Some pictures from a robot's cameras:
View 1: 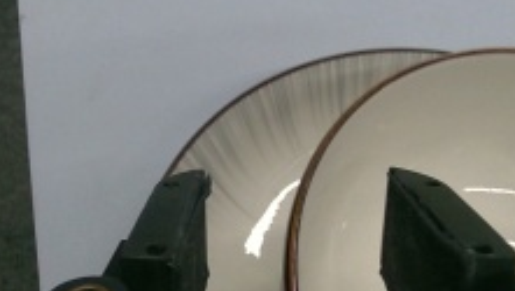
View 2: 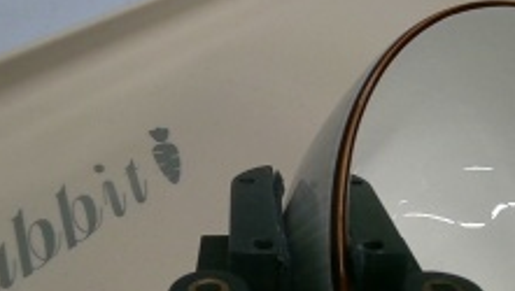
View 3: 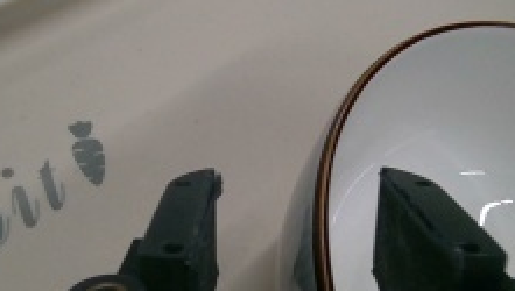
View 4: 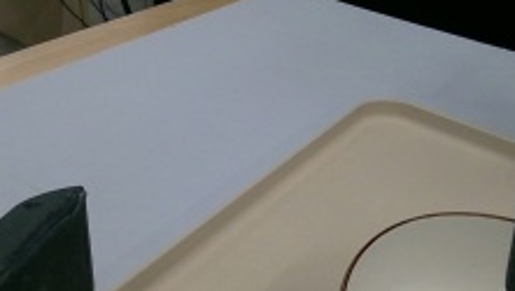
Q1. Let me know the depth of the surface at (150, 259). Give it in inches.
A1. About 9.3 inches.

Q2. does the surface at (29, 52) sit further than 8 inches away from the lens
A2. Yes.

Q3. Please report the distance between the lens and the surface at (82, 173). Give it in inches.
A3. About 12.1 inches.

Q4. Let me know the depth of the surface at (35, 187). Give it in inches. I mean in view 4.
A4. About 11.6 inches.

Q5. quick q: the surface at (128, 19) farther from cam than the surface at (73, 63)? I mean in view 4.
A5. Yes.

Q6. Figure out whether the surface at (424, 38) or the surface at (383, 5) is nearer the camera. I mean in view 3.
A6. The surface at (424, 38).

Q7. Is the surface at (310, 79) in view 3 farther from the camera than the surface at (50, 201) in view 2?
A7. Yes.

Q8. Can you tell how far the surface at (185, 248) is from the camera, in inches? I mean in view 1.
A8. About 3.1 inches.

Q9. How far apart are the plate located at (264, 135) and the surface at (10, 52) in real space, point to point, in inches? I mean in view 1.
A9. About 40.9 inches.

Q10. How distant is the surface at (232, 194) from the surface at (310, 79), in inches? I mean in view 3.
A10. About 2.2 inches.

